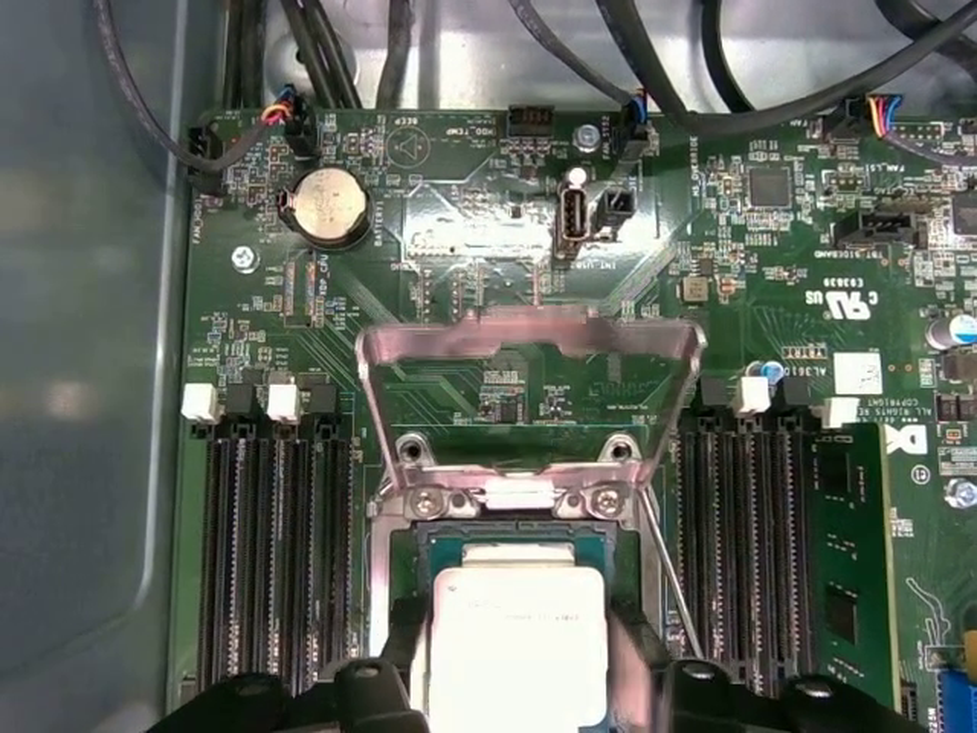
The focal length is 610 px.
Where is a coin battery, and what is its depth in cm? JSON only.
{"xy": [328, 206], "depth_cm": 16.2}
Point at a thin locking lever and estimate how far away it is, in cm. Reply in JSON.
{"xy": [672, 581], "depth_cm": 15.7}
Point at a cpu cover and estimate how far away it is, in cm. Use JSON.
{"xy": [527, 329], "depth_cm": 16.5}
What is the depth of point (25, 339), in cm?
11.0
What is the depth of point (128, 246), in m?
0.143
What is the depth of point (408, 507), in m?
0.155
